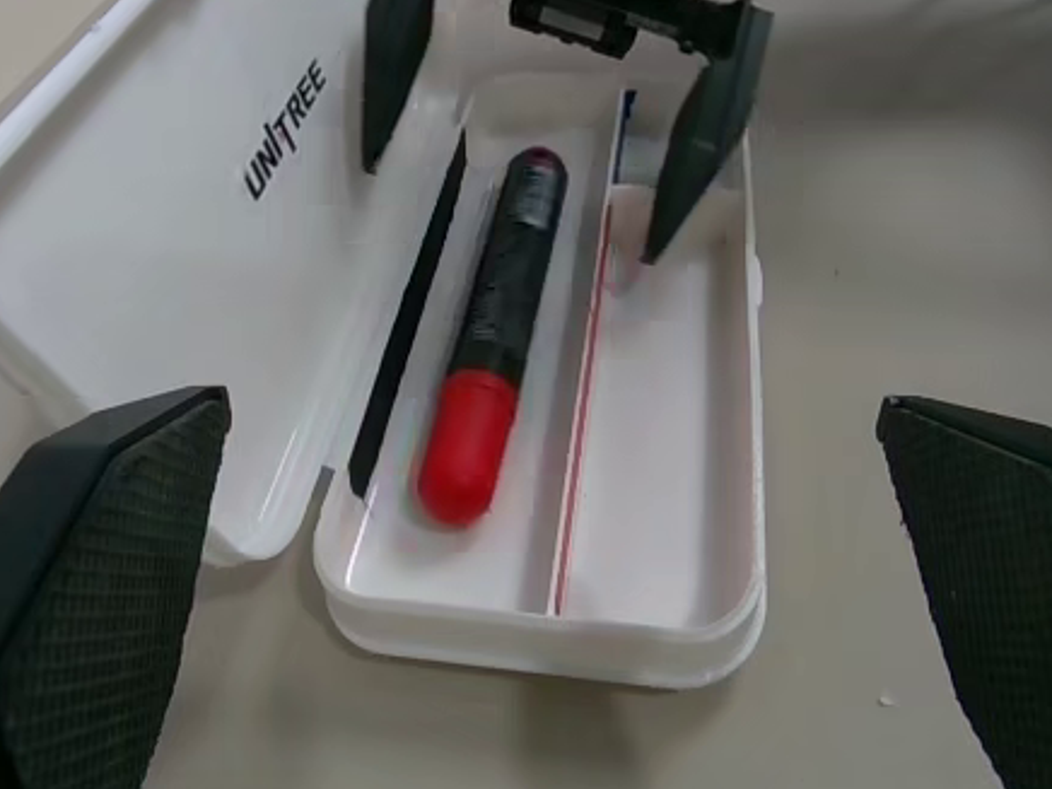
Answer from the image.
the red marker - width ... 1.7 cm.
